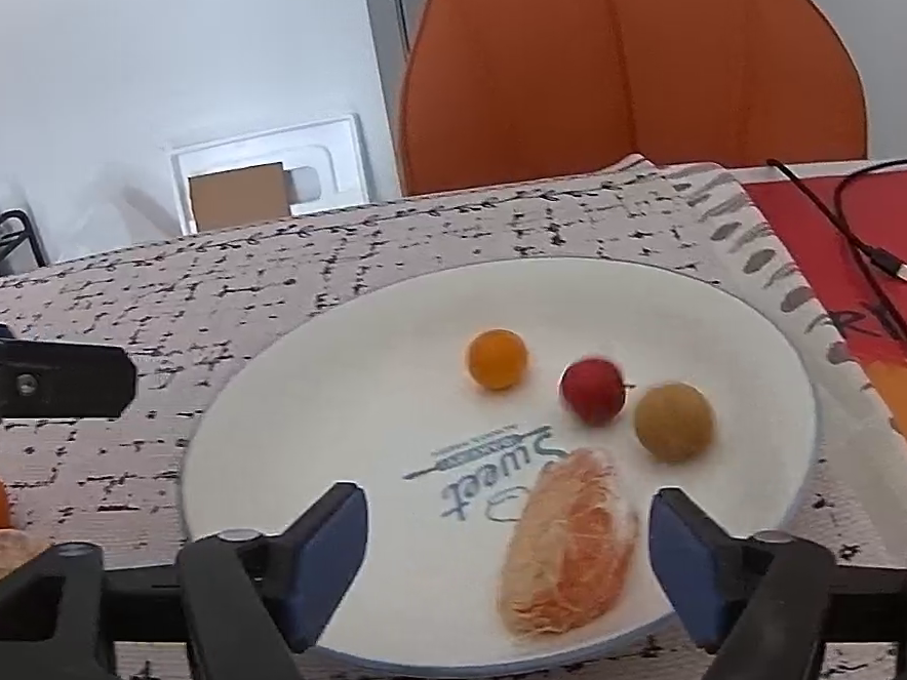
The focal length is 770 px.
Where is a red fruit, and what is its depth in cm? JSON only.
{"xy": [593, 387], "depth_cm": 26.9}
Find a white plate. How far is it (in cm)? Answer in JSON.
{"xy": [365, 397], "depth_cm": 30.1}
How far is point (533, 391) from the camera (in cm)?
30.2
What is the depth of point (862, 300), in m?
0.346
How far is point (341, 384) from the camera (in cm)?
30.0
